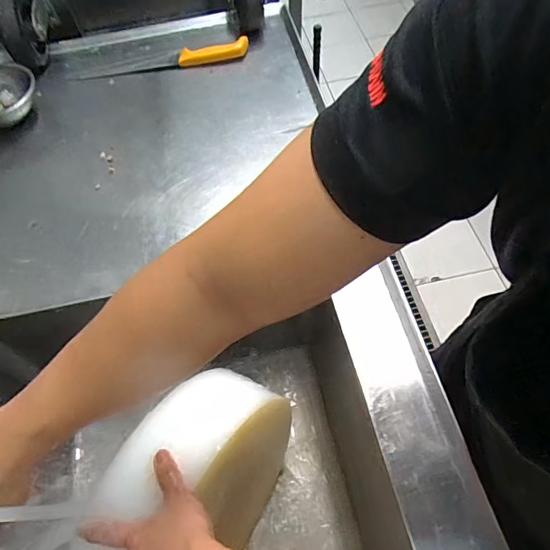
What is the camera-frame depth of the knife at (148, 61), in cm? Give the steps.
Edge pixels: (69, 78), (249, 42)
Real size parallel to the image plane ≈ 36.3 cm
Apparent size = √((249 - 69)² + (78 - 42)²) = 184 px
Focal length ≈ 430 px
Depth = focal length · real size / apparent size = 430 · 36.3 / 184 = 84.8 cm
